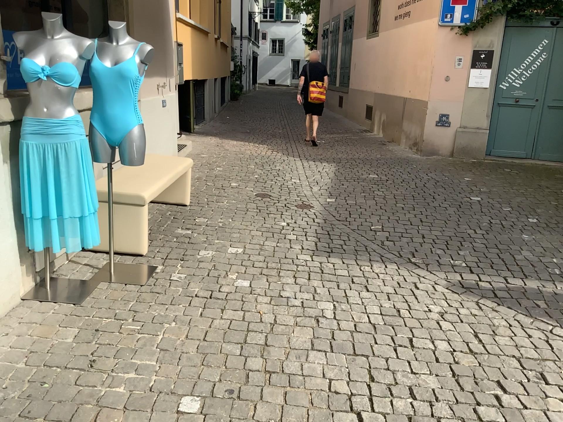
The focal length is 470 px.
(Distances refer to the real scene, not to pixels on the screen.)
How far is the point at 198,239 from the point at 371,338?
1766 mm

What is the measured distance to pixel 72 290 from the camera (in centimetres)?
283

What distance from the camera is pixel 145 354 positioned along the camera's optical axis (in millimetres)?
2291

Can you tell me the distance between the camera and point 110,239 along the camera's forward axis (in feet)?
10.3

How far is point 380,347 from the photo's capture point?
8.29 ft

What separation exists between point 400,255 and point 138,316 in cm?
220

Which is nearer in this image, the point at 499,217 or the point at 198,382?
the point at 198,382

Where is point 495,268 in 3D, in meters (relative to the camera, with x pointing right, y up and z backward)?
(1.72, -0.45, -3.70)

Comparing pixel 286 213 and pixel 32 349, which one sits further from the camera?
pixel 286 213

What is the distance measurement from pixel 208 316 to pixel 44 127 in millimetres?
1362

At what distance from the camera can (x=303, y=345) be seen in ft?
8.13

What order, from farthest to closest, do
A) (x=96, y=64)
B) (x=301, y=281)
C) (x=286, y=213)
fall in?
1. (x=286, y=213)
2. (x=301, y=281)
3. (x=96, y=64)

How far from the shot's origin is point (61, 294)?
2.76 meters

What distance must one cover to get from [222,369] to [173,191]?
250 cm

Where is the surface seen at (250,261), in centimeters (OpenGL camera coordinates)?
(-20, -38, -352)

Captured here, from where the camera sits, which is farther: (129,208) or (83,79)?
(129,208)

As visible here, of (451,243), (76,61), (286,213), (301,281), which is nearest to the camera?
(76,61)

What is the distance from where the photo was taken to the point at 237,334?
2525mm

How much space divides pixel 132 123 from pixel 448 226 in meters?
3.21

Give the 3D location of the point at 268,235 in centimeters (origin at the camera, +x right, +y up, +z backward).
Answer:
(-8, -21, -412)

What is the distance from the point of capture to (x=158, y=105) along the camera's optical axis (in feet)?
16.0

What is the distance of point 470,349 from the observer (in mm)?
2582

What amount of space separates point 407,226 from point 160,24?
3083 mm
